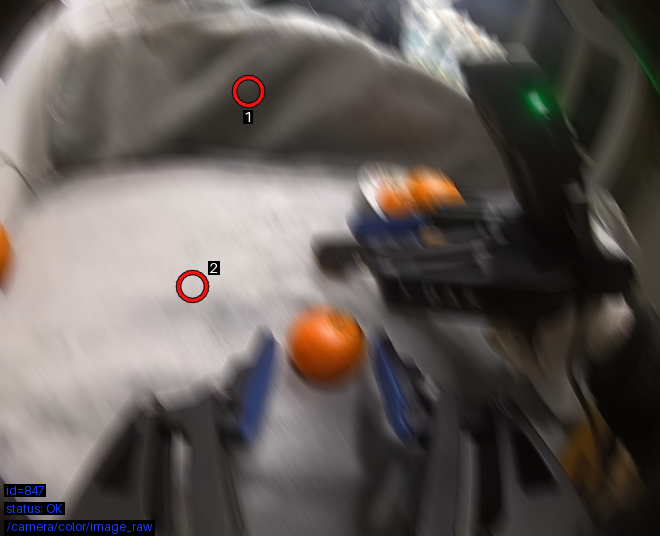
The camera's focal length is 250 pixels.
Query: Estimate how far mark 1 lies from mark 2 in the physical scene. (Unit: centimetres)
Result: About 22.4 centimetres
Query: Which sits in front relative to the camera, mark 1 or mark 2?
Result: Mark 2
